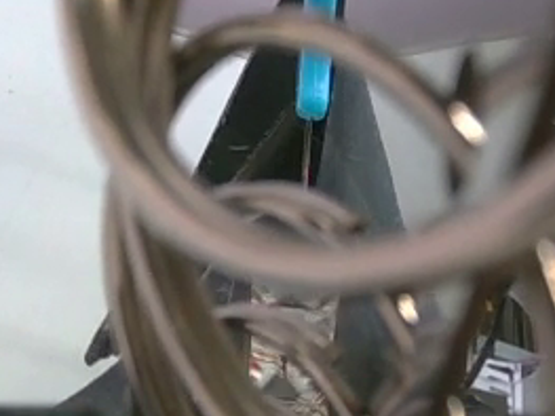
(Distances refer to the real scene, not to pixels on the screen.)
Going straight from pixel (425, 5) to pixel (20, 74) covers 0.396 m.
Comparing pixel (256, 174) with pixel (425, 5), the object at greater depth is pixel (425, 5).
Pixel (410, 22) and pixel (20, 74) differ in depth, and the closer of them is pixel (20, 74).
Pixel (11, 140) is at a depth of 0.650 m.
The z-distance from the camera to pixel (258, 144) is 0.226 m.
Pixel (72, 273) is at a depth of 0.585 m.
